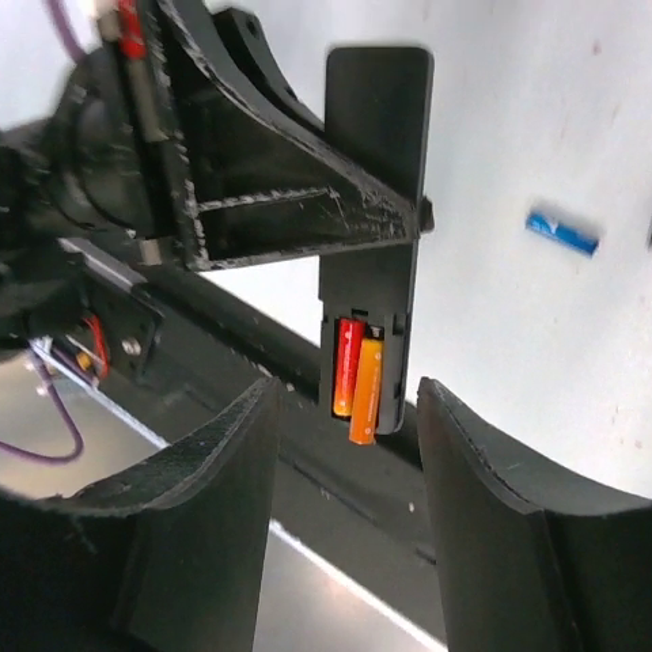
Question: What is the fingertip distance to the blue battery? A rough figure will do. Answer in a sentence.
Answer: The distance separating the blue battery from the fingertips is 22cm.

